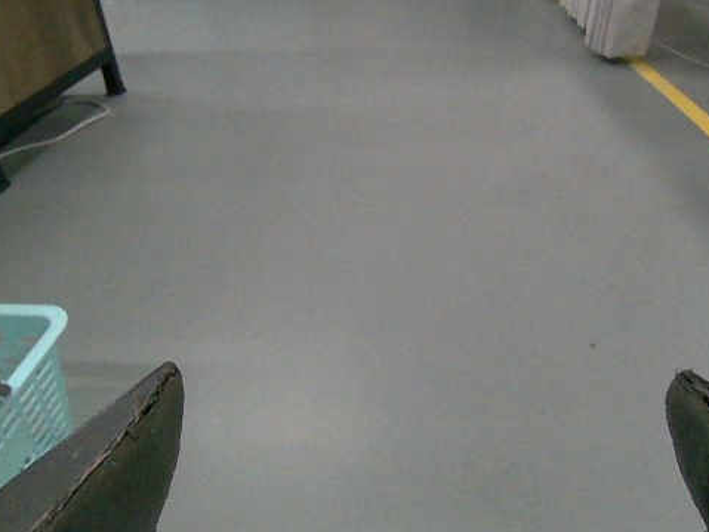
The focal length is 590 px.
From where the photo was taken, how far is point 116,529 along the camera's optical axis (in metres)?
0.080

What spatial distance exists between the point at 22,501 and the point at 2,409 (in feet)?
2.117

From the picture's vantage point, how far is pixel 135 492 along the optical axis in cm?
8.4

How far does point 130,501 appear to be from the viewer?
0.083 metres

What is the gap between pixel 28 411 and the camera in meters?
0.664

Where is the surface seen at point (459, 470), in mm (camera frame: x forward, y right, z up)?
(735, 132, -255)

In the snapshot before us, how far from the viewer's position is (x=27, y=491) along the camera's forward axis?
0.071m

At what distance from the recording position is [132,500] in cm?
8.3

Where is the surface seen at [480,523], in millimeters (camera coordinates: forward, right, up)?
(676, 145, -297)

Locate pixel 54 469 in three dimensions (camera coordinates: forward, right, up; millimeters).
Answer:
(74, -37, -25)

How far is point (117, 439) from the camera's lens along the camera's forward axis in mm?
80

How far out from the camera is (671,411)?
0.097m

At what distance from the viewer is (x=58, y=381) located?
71.0 centimetres
